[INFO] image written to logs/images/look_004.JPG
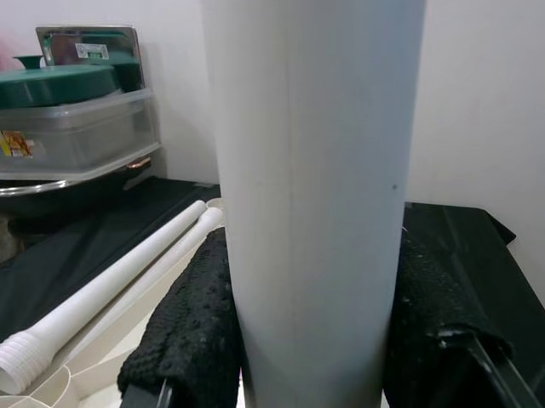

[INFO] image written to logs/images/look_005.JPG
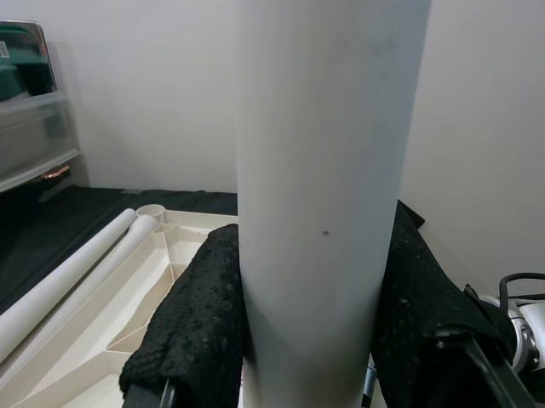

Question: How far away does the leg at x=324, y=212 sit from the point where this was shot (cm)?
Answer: Around 5.7 centimetres

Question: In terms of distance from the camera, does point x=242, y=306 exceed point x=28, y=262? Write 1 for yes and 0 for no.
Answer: 0

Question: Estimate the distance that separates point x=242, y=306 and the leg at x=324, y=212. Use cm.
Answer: Around 2.7 centimetres

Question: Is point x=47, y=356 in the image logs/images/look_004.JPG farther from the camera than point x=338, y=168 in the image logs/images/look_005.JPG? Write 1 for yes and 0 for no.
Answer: 1

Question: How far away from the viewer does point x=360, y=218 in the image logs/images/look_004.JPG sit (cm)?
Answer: Around 5.4 centimetres

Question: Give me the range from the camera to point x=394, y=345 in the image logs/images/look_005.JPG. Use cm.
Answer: Around 6.3 centimetres

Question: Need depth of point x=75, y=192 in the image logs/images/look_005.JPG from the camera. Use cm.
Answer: Around 78.3 centimetres

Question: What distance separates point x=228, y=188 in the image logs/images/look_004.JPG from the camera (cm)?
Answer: Around 6.0 centimetres

